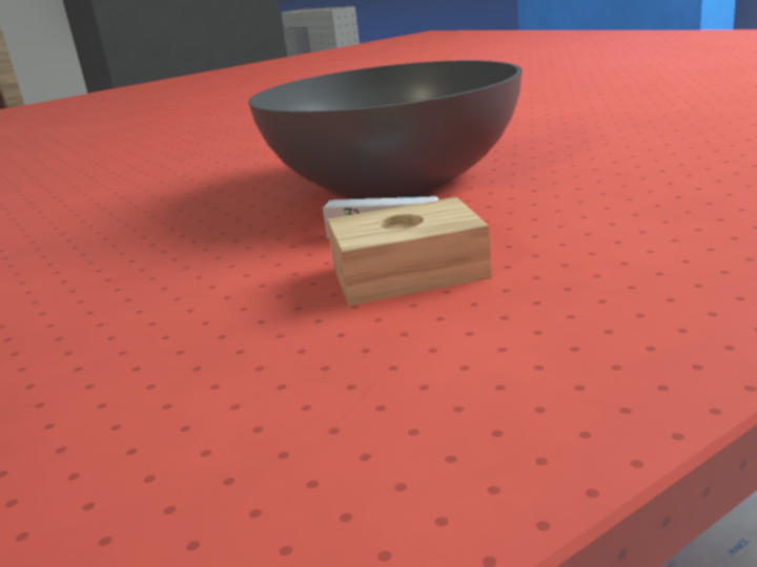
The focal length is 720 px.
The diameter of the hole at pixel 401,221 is 2.0 centimetres.
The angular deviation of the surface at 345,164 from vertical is 31°.
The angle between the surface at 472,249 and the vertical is 0°.
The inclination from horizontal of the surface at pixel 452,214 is 0°.
